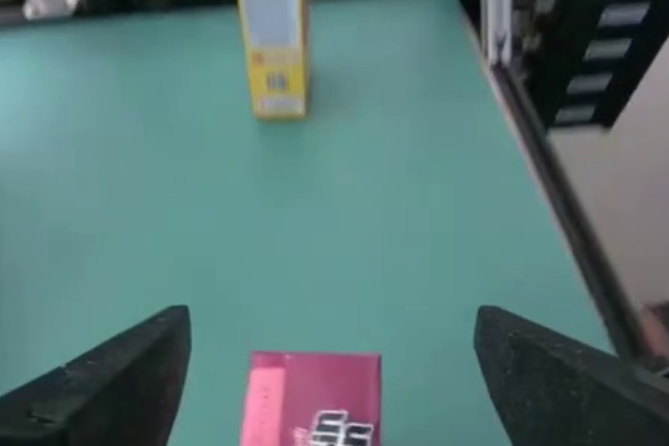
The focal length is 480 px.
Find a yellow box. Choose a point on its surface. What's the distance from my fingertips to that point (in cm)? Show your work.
Where the fingertips would meet: pixel (336, 327), depth ≈ 11.0 cm
Yellow box: pixel (268, 23), depth ≈ 32.5 cm
Ahead = object depth - fingertip depth = 32.5 - 11.0 = 21.5 cm
Right of the fingertips ≈ -2.6 cm
Down from the fingertips ≈ -16.8 cm
Straight-line distance = sqrt(ahead^2 + right^2 + down^2) = sqrt(21.5^2 + (-2.6)^2 + (-16.8)^2) = 27.4 cm
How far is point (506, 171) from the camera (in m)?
0.346
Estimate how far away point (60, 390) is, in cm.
6.7
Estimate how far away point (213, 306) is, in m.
0.297
